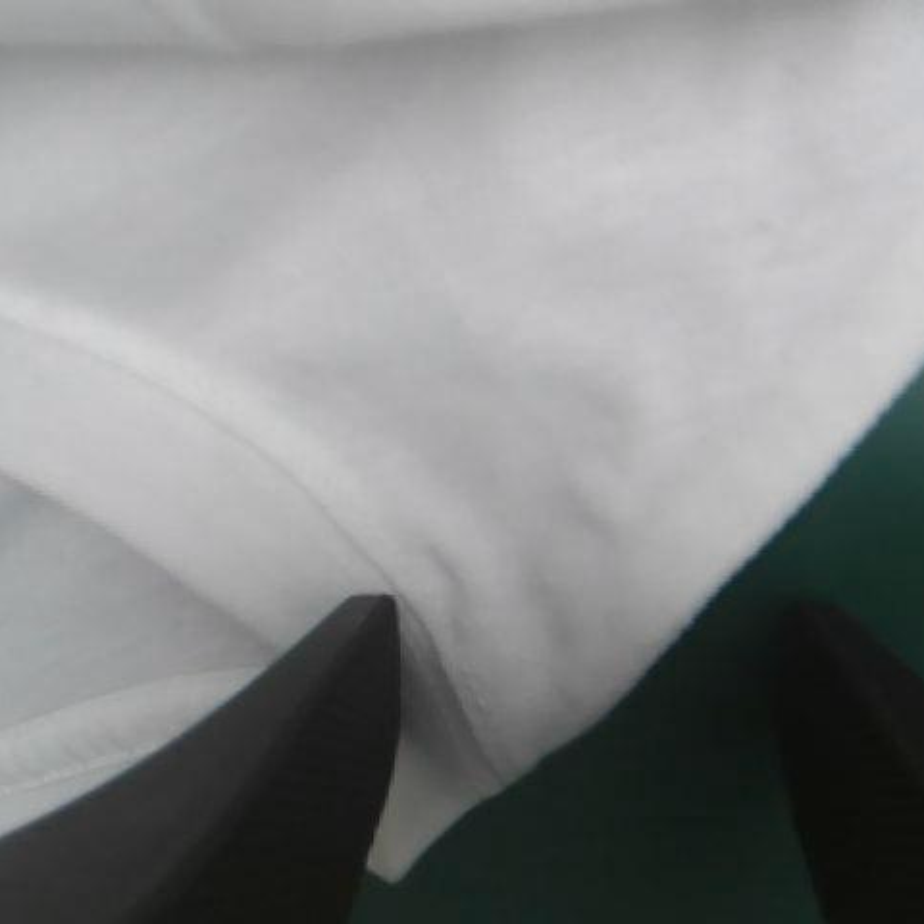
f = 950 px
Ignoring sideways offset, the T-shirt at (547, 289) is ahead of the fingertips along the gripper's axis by 12 mm.
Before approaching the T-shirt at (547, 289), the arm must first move 5 mm to the left and 47 mm up.
